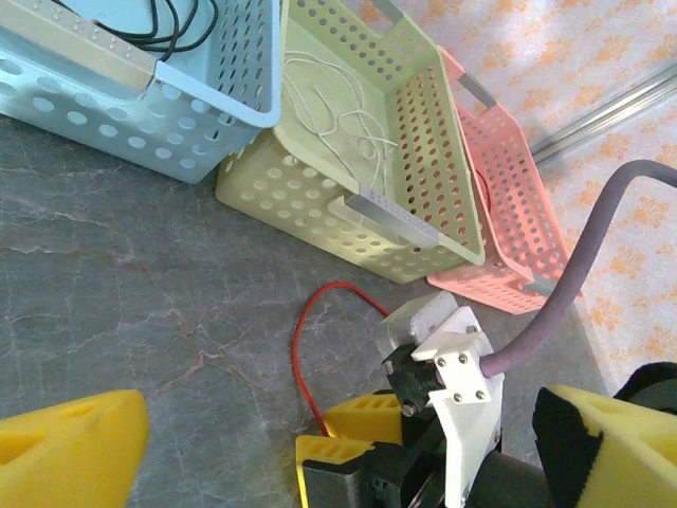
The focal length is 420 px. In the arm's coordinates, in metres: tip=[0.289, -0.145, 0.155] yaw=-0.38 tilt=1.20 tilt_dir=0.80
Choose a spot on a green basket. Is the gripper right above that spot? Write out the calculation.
Green basket: at (317, 212)
Where the gripper would land: (113, 466)
Error right in the image ≈ 0.073 m
Error up in the image ≈ 0.156 m
Image right, in the arm's axes = (cos(yaw), sin(yaw)) = (cos(-0.38), sin(-0.38)) = (0.929, -0.371)
Image up, in the arm's axes = (-sin(yaw), cos(yaw)) = (0.371, 0.929)
Move = error right × image right + error up × image up = 0.073 × (0.929, -0.371) + 0.156 × (0.371, 0.929) = (0.126, 0.118) m
Goal = tip + move = (0.289, -0.145) + (0.126, 0.118) = (0.415, -0.027) m
Length of the move = √(0.126² + 0.118²) = 0.173 m
Lined up (within 0.02 m)? 0.173 ≥ 0.02, so no
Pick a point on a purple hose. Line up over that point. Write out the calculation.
Purple hose: at (577, 275)
Where the gripper would land: (113, 466)
Error right in the image ≈ 0.080 m
Error up in the image ≈ 0.051 m
Image right, in the arm's axes = (cos(yaw), sin(yaw)) = (cos(-0.38), sin(-0.38)) = (0.929, -0.371)
Image up, in the arm's axes = (-sin(yaw), cos(yaw)) = (0.371, 0.929)
Move = error right × image right + error up × image up = 0.080 × (0.929, -0.371) + 0.051 × (0.371, 0.929) = (0.093, 0.018) m
Goal = tip + move = (0.289, -0.145) + (0.093, 0.018) = (0.382, -0.127) m
Length of the move = √(0.093² + 0.018²) = 0.095 m
Lined up already (within 0.02 m)? 0.095 ≥ 0.02, so no
